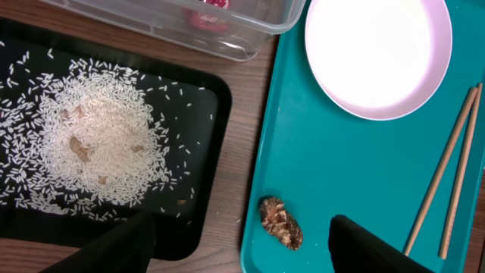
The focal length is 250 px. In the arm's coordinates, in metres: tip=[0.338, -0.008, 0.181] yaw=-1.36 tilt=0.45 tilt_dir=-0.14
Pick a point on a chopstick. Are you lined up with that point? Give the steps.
Chopstick: at (472, 121)
Going straight down, the gripper lands at: (215, 162)
Gap right in the picture ≈ 0.341 m
Gap up in the picture ≈ 0.051 m
Picture right, in the arm's axes = (cos(yaw), sin(yaw)) = (cos(-1.36), sin(-1.36)) = (0.209, -0.978)
Picture up, in the arm's axes = (-sin(yaw), cos(yaw)) = (0.978, 0.209)
Move = gap right * picture right + gap up * picture up = 0.341 * (0.209, -0.978) + 0.051 * (0.978, 0.209) = (0.121, -0.323) m
Goal = tip + move = (0.338, -0.008) + (0.121, -0.323) = (0.459, -0.331) m
Distance to move = sqrt(0.121^2 + (-0.323)^2) = 0.345 m
Lined up (within 0.02 m)? 0.345 >= 0.02, so no
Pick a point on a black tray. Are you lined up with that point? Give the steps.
Black tray: at (29, 224)
Going straight down, the gripper lands at: (215, 162)
Gap right in the picture ≈ -0.186 m
Gap up in the picture ≈ -0.062 m
Picture right, in the arm's axes = (cos(yaw), sin(yaw)) = (cos(-1.36), sin(-1.36)) = (0.209, -0.978)
Picture up, in the arm's axes = (-sin(yaw), cos(yaw)) = (0.978, 0.209)
Move = gap right * picture right + gap up * picture up = -0.186 * (0.209, -0.978) + (-0.062) * (0.978, 0.209) = (-0.100, 0.169) m
Goal = tip + move = (0.338, -0.008) + (-0.100, 0.169) = (0.238, 0.161) m
Distance to move = sqrt((-0.100)^2 + 0.169^2) = 0.196 m
Lined up (within 0.02 m)? 0.196 >= 0.02, so no
